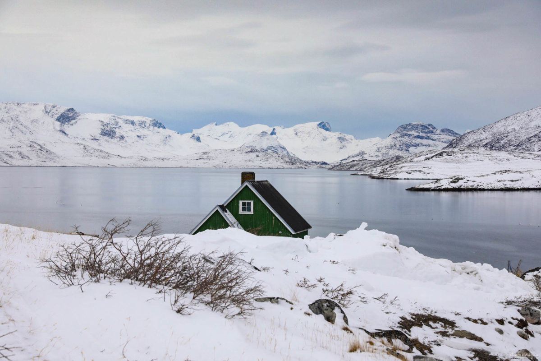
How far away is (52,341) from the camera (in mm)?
5117

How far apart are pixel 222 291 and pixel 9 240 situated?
27.5ft

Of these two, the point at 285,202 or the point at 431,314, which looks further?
the point at 285,202

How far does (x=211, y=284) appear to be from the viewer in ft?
24.6

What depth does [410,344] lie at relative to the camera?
8.30 m

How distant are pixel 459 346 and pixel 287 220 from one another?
18884 mm

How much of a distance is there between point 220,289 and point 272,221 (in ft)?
63.7

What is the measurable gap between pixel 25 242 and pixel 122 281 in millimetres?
6619

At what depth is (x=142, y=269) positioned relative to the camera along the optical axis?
297 inches

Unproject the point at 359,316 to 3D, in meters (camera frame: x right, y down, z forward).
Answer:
(2.41, 3.68, 9.70)

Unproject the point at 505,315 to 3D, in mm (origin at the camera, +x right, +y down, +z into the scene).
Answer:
(7203, 4137, 10984)

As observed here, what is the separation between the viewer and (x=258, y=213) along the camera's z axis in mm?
27266

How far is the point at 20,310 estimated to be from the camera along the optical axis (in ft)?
18.6

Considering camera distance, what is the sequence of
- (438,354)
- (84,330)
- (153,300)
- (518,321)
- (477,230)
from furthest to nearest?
(477,230) > (518,321) > (438,354) > (153,300) > (84,330)

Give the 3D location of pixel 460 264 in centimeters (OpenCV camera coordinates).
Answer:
(1179, 520, 2219)

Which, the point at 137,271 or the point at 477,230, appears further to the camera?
the point at 477,230

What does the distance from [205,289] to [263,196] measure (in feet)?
65.0

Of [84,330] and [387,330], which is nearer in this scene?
[84,330]

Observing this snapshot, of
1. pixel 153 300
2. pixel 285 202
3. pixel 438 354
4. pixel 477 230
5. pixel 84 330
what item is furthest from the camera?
pixel 477 230

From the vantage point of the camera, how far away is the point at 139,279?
7.45 m

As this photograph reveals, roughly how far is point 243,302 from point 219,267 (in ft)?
3.16

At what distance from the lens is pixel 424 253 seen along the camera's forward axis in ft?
116

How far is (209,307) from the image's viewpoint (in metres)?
7.23
